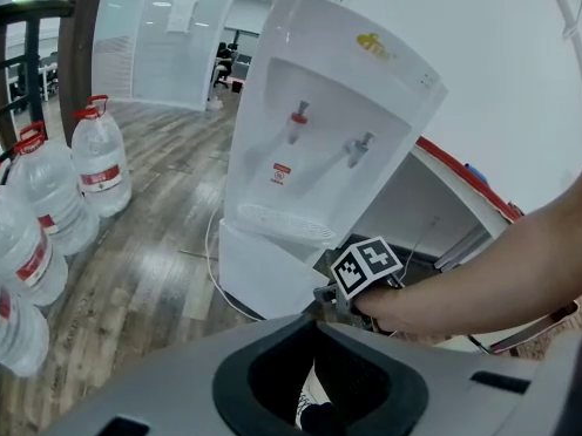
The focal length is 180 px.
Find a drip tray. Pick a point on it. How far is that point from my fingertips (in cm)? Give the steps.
Where the fingertips would meet: at (324, 324), depth ≈ 11.0 cm
Drip tray: at (271, 222), depth ≈ 37.9 cm
Ahead = object depth - fingertip depth = 37.9 - 11.0 = 26.9 cm
Right of the fingertips ≈ -9.7 cm
Down from the fingertips ≈ -10.0 cm
Total distance = √(ahead² + right² + down²) = √(26.9² + (-9.7)² + (-10.0)²) = 30.3 cm
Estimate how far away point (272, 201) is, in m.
0.373
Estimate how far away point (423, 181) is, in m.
0.796
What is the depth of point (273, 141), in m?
0.271
